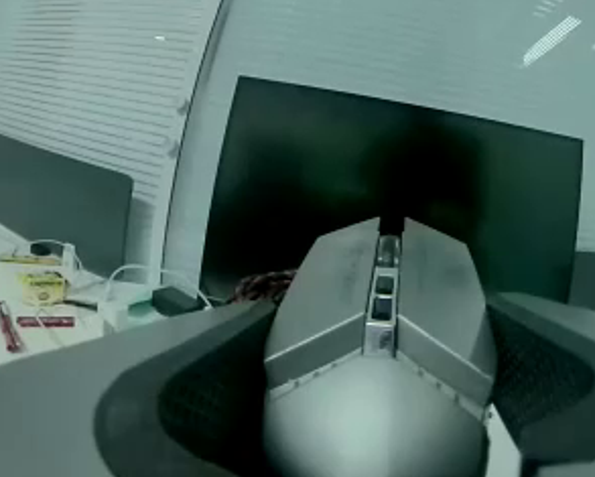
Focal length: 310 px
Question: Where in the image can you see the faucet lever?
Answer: No faucet lever in this image.

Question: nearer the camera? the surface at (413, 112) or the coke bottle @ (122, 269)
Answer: Can't see any coke bottle.

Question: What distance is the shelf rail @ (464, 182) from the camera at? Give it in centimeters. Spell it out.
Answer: Not found.

